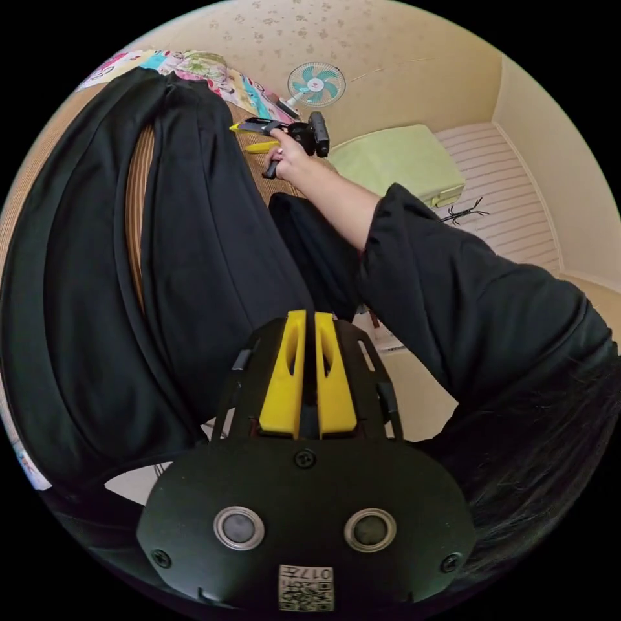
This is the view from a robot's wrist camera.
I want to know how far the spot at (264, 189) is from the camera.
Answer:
Roughly 369 millimeters.
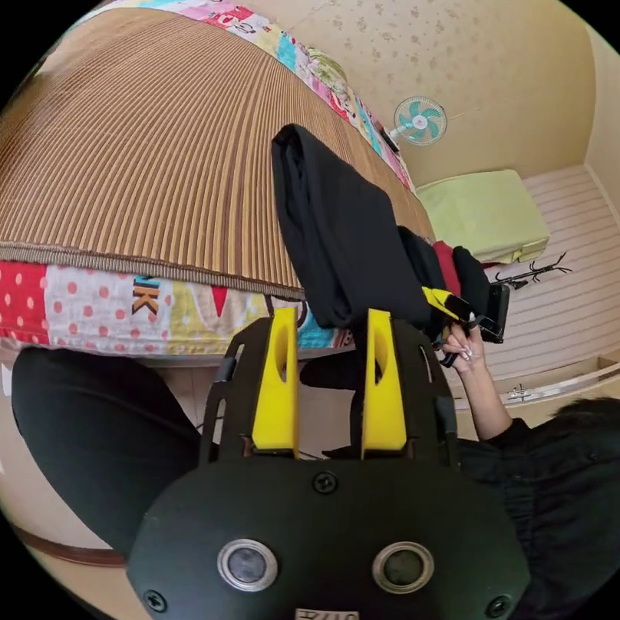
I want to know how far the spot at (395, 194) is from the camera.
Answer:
Roughly 807 millimeters.
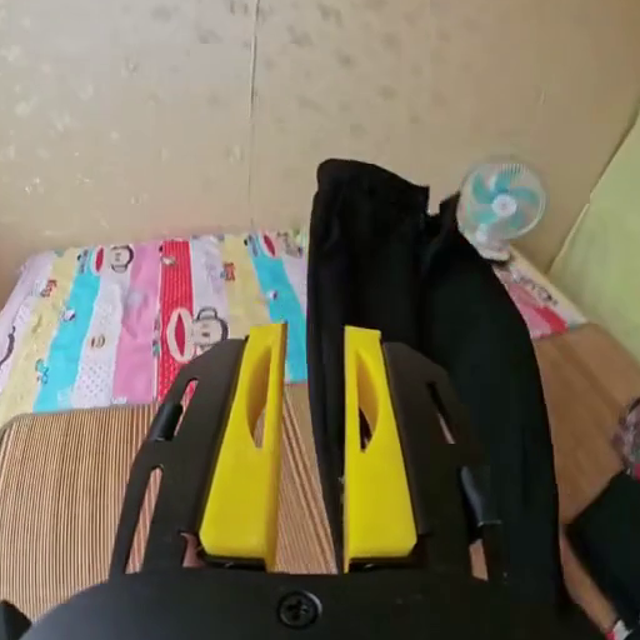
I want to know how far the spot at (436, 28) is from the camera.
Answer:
Roughly 950 millimeters.
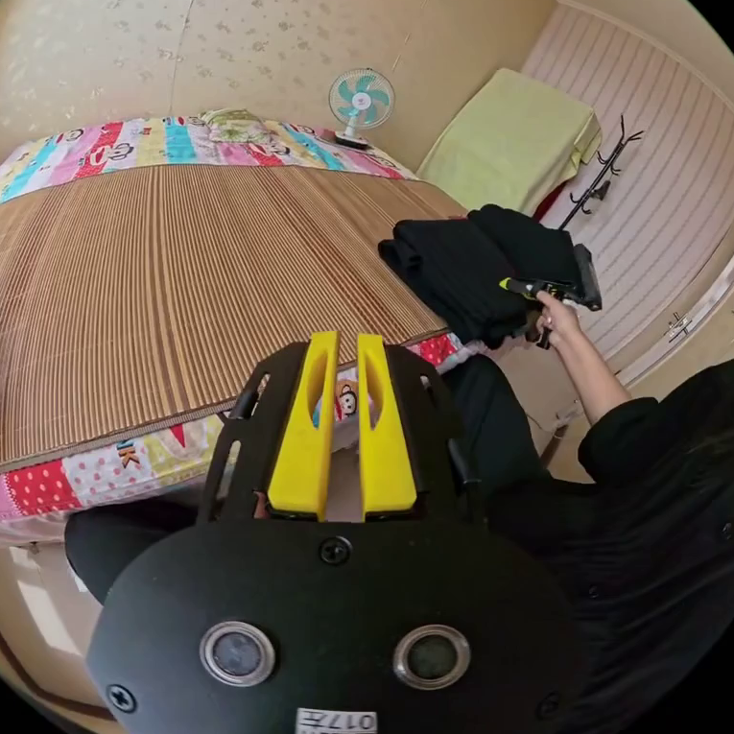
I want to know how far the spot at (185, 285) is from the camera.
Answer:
Roughly 383 millimeters.
